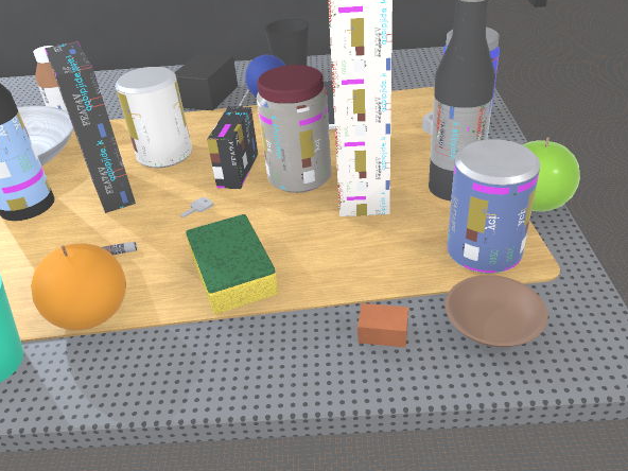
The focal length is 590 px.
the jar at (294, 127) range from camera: 25.3in.
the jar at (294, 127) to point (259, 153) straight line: 5.9in.
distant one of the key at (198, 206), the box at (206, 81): The box.
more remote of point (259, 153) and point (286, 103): Point (259, 153).
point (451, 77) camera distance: 23.0in.
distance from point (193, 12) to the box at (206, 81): 9.4in.
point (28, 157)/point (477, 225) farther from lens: Point (28, 157).
